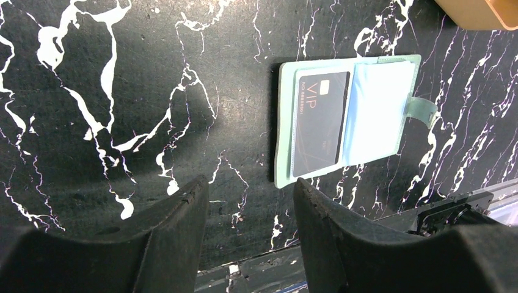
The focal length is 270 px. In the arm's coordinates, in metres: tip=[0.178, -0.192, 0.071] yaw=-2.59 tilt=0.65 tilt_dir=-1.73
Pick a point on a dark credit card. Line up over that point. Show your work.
Dark credit card: pixel (322, 88)
Where the gripper would land: (216, 145)
Error right in the image ≈ 0.085 m
Error up in the image ≈ 0.038 m
Image right, in the arm's axes = (cos(yaw), sin(yaw)) = (cos(-2.59), sin(-2.59)) = (-0.852, -0.524)
Image up, in the arm's axes = (-sin(yaw), cos(yaw)) = (0.524, -0.852)
Move = error right × image right + error up × image up = 0.085 × (-0.852, -0.524) + 0.038 × (0.524, -0.852) = (-0.053, -0.077) m
New position = tip + move = (0.178, -0.192) + (-0.053, -0.077) = (0.125, -0.269) m
Length of the move = √((-0.053)² + (-0.077)²) = 0.093 m
Lined up before moving (within 0.02 m)? 0.093 ≥ 0.02, so no
